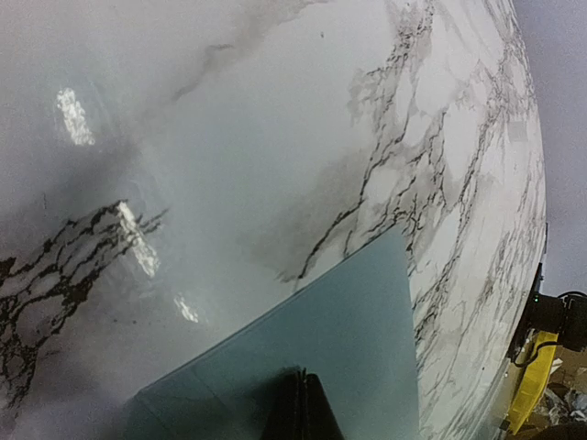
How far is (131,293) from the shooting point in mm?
63

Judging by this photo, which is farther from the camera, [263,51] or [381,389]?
[381,389]

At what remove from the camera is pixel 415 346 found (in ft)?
0.49

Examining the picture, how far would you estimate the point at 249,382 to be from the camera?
0.09 meters

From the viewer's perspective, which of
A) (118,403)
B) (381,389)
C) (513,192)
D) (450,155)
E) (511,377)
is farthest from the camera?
(511,377)

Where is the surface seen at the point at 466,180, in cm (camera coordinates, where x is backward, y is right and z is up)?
(-17.0, 10.3, 2.8)

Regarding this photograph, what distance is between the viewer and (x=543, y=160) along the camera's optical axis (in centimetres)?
41.2

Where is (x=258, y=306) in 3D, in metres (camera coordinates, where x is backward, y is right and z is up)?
(-0.086, -0.012, -0.023)

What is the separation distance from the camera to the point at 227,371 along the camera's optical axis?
0.265ft

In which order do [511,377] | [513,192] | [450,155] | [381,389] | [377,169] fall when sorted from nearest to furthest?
1. [377,169]
2. [381,389]
3. [450,155]
4. [513,192]
5. [511,377]

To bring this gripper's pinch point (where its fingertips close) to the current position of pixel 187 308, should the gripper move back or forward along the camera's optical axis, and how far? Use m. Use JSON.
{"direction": "back", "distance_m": 0.020}

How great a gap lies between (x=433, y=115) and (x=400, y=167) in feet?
0.14

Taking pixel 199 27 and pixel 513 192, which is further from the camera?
pixel 513 192

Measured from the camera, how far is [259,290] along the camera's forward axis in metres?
0.09

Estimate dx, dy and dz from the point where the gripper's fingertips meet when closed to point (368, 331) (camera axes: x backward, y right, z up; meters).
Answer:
(-0.027, 0.027, 0.010)

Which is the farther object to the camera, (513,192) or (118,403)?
(513,192)

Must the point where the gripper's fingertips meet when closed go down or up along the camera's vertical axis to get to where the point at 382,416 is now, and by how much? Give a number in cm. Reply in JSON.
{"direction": "down", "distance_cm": 4.8}

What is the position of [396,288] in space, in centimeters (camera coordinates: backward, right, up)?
(-12.9, 4.3, -2.7)

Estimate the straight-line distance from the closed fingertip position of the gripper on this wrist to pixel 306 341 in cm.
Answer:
1.6

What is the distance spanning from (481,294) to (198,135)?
23.6 centimetres

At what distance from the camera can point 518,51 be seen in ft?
0.98

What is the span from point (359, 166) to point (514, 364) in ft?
1.87

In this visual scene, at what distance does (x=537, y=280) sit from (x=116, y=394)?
0.62m

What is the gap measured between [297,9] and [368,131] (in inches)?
1.97

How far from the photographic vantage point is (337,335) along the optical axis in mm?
108

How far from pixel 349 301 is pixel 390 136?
6.6cm

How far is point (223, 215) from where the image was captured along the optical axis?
0.252 ft
